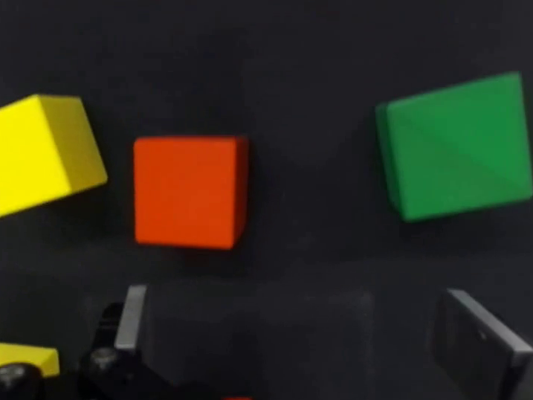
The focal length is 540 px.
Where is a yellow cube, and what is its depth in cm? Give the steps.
Position in the image: (18, 157)
Edge pixels: (15, 102), (50, 201)
Span in pixels = sqrt((50 - 15)^2 + (201 - 102)^2) = 105 px
True span ≈ 5.1 cm
Distance = focal length * true span / span in pixels = 540 * 5.1 / 105 = 26.2 cm
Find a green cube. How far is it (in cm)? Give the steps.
Position in the image: (458, 149)
Edge pixels: (445, 87), (470, 211)
Span in pixels = sqrt((470 - 445)^2 + (211 - 87)^2) = 126 px
True span ≈ 5.2 cm
Distance = focal length * true span / span in pixels = 540 * 5.2 / 126 = 22.3 cm
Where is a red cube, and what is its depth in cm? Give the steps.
Position in the image: (185, 190)
Edge pixels: (191, 136), (191, 247)
Span in pixels = 247 - 136 = 111 px
True span ≈ 5.2 cm
Distance = focal length * true span / span in pixels = 540 * 5.2 / 111 = 25.3 cm
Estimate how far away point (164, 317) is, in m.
0.332
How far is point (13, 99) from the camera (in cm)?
32.1
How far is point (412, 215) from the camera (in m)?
0.233
